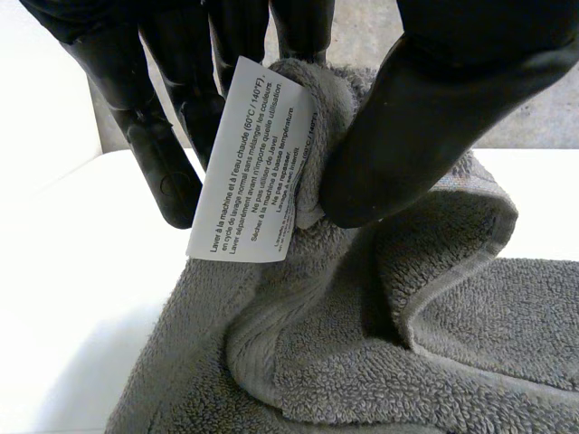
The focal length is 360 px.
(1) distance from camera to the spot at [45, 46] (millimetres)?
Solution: 483mm
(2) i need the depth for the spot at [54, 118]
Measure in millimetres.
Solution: 503mm
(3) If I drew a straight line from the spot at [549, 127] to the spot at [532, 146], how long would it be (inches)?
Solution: 2in
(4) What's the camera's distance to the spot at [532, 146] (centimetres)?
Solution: 69cm
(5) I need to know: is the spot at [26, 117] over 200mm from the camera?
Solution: Yes
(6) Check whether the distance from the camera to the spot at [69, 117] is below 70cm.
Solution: Yes
